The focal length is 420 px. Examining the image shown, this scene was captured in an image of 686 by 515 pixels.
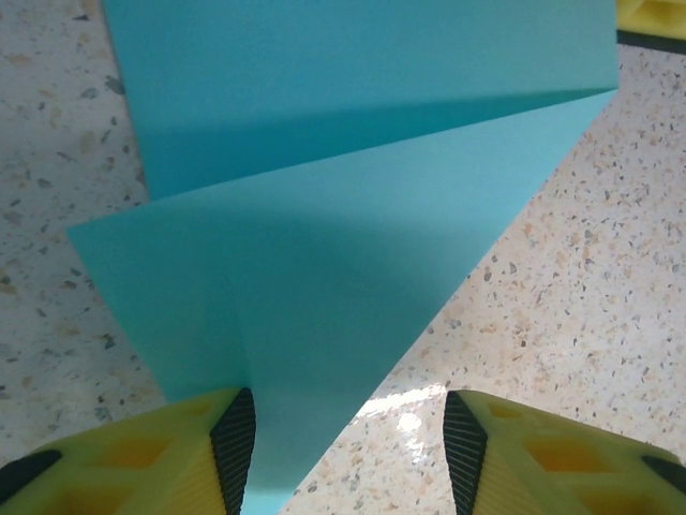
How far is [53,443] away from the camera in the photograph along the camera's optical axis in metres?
0.066

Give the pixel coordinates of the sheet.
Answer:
[353, 215]

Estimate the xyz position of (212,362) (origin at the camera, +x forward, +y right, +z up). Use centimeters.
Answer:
(10.1, -3.2, -2.5)

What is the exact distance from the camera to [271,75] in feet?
0.332

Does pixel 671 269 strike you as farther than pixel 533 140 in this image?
Yes

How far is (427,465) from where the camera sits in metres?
0.130

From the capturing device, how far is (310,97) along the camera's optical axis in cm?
10.2

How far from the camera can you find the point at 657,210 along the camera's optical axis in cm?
15.3

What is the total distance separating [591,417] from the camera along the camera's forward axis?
150mm

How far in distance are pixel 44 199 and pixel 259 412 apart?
7.2 centimetres

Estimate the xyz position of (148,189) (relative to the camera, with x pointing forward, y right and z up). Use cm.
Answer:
(10.1, -4.7, 1.6)

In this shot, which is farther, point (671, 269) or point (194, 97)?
point (671, 269)

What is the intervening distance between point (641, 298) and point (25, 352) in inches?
7.62

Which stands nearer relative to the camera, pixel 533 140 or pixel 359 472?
pixel 533 140

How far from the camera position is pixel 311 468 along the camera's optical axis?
117mm

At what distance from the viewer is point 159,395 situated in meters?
0.105

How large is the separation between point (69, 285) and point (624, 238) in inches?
6.87

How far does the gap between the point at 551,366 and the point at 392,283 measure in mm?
76
